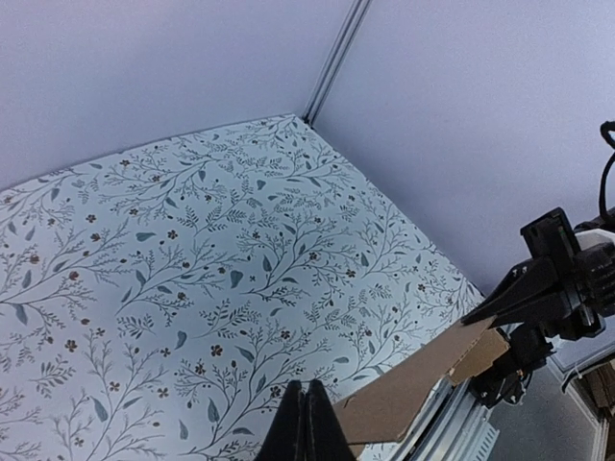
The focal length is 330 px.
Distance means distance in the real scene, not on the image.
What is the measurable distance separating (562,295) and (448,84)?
606 millimetres

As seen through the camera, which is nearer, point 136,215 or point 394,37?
point 136,215

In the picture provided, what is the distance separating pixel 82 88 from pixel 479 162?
0.795m

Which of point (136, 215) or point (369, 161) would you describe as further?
point (369, 161)

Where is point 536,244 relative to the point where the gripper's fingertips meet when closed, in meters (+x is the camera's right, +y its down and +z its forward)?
(0.174, -0.038, 0.112)

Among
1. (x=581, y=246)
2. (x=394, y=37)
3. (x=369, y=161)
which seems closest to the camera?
(x=581, y=246)

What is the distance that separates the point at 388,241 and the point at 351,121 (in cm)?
36.7

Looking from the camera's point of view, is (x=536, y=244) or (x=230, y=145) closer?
(x=536, y=244)

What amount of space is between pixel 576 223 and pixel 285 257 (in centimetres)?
60.9

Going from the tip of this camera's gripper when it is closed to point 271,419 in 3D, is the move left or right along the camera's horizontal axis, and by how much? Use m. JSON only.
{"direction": "left", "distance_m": 0.043}

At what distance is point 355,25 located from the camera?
72.5 cm

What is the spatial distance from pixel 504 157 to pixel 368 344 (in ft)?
1.585

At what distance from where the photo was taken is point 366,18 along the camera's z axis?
709mm

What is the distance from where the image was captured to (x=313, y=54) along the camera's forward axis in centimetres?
75.1

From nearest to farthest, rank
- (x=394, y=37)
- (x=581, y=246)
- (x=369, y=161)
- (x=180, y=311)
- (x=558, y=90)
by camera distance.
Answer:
1. (x=581, y=246)
2. (x=180, y=311)
3. (x=558, y=90)
4. (x=394, y=37)
5. (x=369, y=161)

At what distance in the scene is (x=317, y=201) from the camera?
67.9 centimetres

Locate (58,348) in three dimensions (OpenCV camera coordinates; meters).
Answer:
(-0.316, 0.157, 0.318)

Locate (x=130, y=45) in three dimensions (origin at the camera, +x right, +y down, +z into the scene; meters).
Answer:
(-0.285, -0.294, 0.428)

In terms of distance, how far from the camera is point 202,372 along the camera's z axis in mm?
382

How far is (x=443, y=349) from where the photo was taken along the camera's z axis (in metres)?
0.184

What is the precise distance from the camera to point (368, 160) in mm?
862

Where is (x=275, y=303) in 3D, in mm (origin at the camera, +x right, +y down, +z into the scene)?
(-45, 119, 489)

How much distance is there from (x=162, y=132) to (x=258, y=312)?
1.391ft

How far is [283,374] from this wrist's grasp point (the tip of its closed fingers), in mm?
363

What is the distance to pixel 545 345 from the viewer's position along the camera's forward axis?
1.408 feet

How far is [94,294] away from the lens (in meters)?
0.385

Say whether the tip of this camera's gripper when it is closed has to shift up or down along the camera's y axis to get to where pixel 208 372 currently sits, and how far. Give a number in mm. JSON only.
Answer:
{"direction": "down", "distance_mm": 138}
